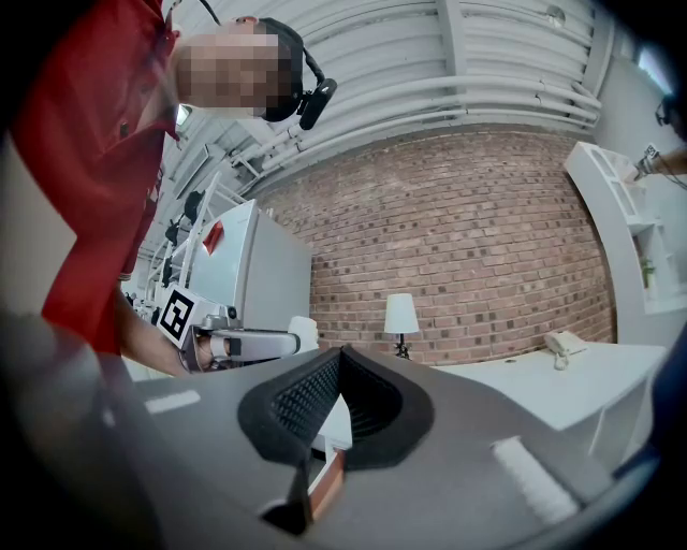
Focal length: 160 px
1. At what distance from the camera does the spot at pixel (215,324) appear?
16.3 centimetres
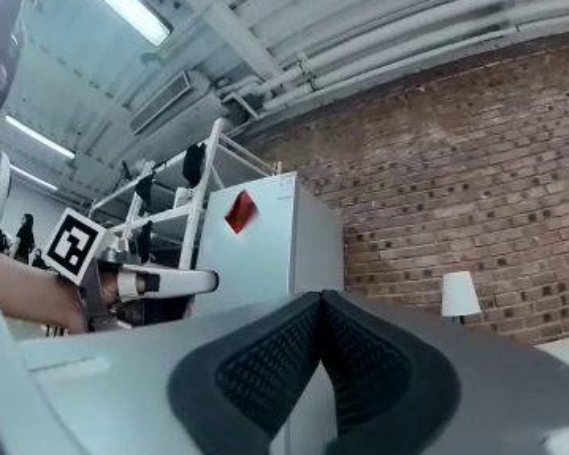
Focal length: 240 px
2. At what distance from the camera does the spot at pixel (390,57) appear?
121.6 centimetres
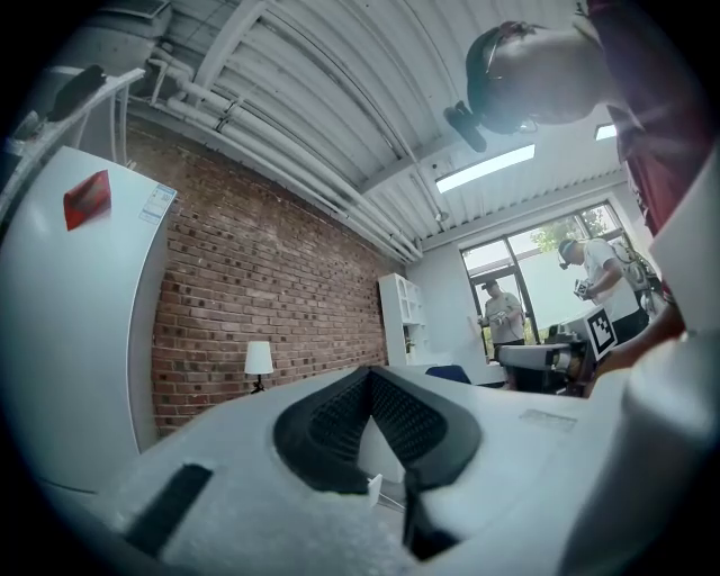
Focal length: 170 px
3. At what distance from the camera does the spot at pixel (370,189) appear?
179.9 centimetres
